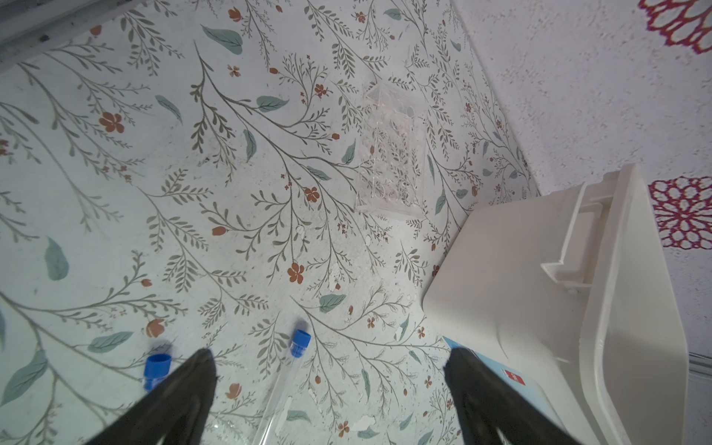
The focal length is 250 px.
For the blue lid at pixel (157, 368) to line up with the gripper, a person would need to move it in this view to the right.
If the blue cap at pixel (300, 340) were picked up and set down at the blue lid, it would have traveled across the image to the left.
best vertical move in the frame to get away from the blue lid: up
